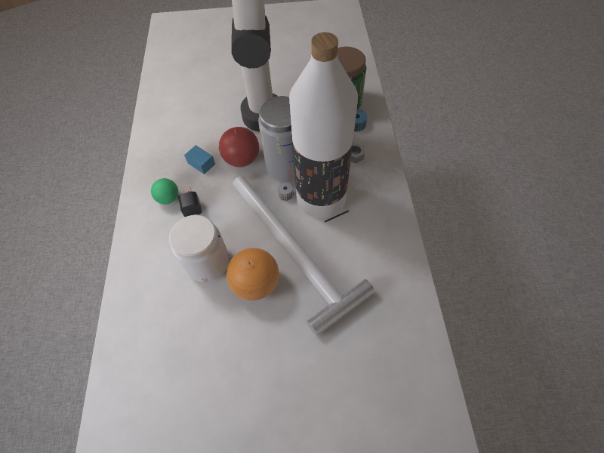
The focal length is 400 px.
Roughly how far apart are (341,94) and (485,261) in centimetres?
129.6

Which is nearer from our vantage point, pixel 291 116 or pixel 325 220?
pixel 291 116

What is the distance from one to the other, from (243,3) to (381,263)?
0.447 metres

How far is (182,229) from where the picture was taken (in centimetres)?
57.4

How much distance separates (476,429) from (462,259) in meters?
0.599

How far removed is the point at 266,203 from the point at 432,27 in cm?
207.7

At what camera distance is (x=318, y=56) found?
0.444 m

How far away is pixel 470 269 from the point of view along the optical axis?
1.534m

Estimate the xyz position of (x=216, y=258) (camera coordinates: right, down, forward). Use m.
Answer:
(-0.127, 0.048, 0.590)

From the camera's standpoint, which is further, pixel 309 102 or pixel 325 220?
pixel 325 220

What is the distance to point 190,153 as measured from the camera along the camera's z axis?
0.739 metres

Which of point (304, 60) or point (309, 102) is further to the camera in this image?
point (304, 60)

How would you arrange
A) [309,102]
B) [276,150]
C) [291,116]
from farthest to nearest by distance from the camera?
[276,150] > [291,116] > [309,102]

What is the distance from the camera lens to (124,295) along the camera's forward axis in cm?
63.0

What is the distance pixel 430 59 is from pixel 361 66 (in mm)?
1649

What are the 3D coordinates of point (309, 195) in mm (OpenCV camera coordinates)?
(13, -49, 638)

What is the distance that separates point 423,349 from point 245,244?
323 mm

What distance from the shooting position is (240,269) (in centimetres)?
56.9

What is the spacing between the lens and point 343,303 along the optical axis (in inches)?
23.04

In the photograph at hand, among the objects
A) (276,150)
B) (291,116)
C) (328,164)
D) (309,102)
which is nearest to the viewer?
(309,102)

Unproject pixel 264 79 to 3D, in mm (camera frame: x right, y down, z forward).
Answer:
(-66, -261, 708)

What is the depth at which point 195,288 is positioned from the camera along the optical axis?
633 millimetres

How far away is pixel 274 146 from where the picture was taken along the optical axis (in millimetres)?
647
